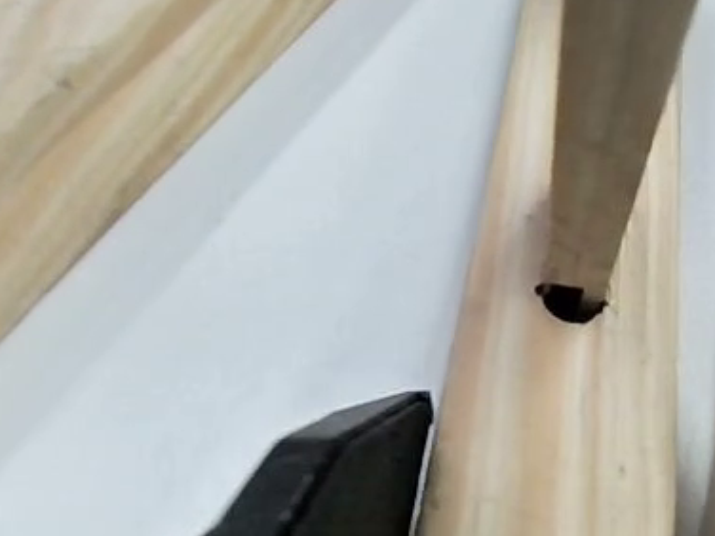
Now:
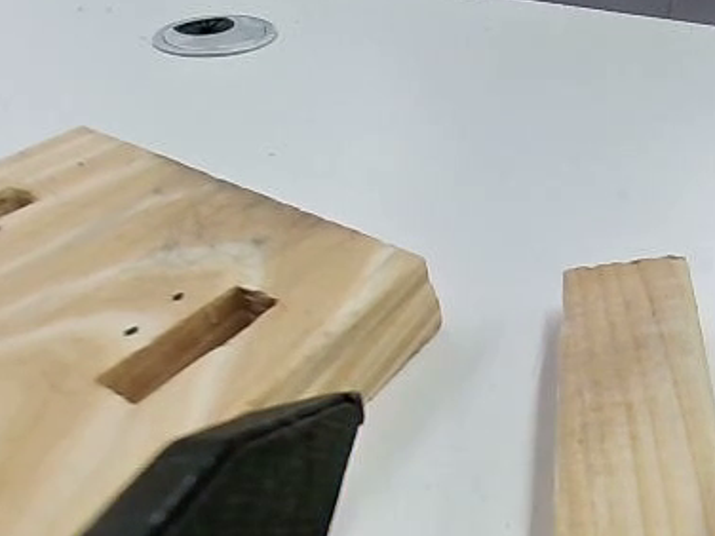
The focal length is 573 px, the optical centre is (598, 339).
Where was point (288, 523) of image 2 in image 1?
on the gripper
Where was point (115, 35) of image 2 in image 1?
out of view
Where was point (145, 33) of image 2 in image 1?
out of view
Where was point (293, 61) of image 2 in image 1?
out of view
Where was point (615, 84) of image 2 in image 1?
out of view
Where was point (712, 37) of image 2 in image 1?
out of view
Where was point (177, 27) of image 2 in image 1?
out of view
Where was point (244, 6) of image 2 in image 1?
out of view
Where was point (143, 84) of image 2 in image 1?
out of view
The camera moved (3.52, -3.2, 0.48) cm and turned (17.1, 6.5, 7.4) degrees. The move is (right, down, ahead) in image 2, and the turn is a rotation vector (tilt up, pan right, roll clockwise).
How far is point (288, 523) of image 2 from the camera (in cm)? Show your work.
In image 1: it moves with the camera, so can't triangulate
Depth by eye ≈ 7.6 cm
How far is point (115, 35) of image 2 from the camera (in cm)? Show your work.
In image 1: out of view, so can't triangulate
Depth by eye ≈ 30.0 cm
